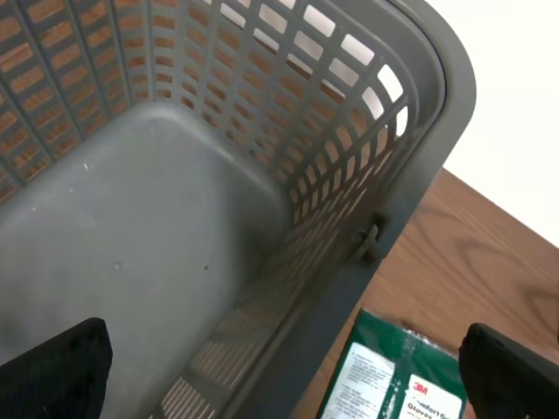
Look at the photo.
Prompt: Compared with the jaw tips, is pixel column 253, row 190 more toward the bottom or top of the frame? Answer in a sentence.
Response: Pixel column 253, row 190 is closer to the top edge than the jaw tips.

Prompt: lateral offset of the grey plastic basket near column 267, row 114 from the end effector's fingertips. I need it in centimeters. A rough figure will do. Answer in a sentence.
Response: The lateral shift required before the jaws line up with the grey plastic basket near column 267, row 114 is 2 cm to the left.

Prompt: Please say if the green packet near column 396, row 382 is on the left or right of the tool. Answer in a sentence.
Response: To line up with the green packet near column 396, row 382, the gripper must shift right.

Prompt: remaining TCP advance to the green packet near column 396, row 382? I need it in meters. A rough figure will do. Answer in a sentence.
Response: The forward distance from the fingertips along the approach axis to the green packet near column 396, row 382 is 0.21 m.

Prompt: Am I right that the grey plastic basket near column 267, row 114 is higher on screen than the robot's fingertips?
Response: Yes.

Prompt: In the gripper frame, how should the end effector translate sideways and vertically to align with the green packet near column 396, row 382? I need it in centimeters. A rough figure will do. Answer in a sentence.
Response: To center the green packet near column 396, row 382 on the tool axis, the gripper moves 12 cm to the right and 27 cm down.

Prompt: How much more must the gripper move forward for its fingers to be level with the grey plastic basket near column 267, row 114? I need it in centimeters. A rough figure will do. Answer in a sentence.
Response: The forward distance from the fingertips along the approach axis to the grey plastic basket near column 267, row 114 is 31 cm.

